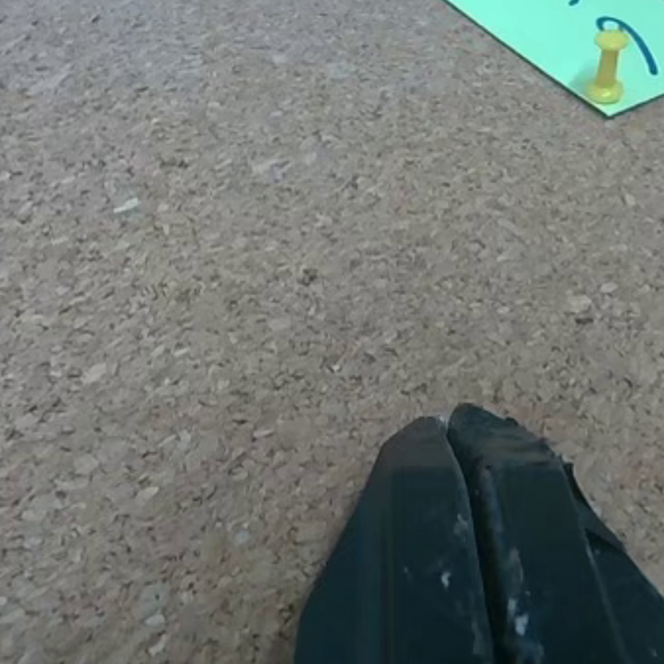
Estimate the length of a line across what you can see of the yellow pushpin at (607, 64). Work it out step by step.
Real span ≈ 1.4 cm
Endpoints: (602, 104), (613, 30)
Span in pixels = √((613 - 602)² + (104 - 30)²) = 75 px
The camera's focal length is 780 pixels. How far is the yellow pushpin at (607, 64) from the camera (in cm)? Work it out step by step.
Depth = focal length · real span / span in pixels = 780 · 1.4 / 75 = 14.6 cm
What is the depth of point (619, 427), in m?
0.110
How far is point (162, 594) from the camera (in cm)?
9.1
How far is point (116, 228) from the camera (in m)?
0.127
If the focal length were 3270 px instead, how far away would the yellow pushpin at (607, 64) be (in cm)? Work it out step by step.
Depth = focal length · real span / span in pixels = 3270 · 1.4 / 75 = 61.0 cm
